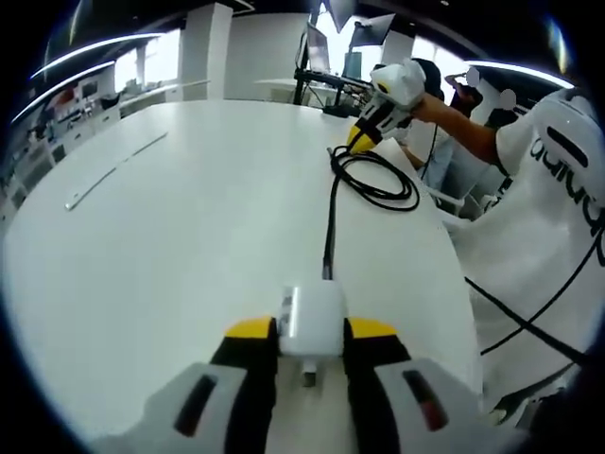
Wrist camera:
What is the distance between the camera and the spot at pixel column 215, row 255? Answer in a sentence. The depth is 15.5 cm.
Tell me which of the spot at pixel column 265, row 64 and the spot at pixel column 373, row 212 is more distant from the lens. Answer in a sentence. The spot at pixel column 265, row 64 is the farther one.
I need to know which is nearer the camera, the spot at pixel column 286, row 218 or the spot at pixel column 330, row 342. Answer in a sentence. The spot at pixel column 330, row 342 is nearer.
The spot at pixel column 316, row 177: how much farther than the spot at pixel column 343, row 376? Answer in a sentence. I'd say 16.6 cm.
